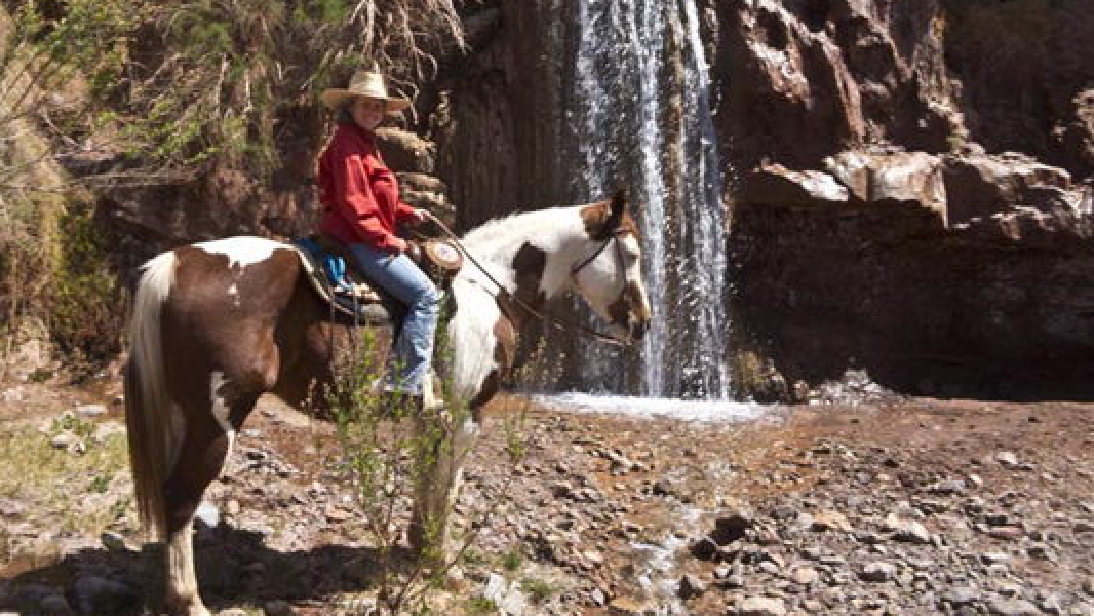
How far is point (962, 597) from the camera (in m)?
5.098
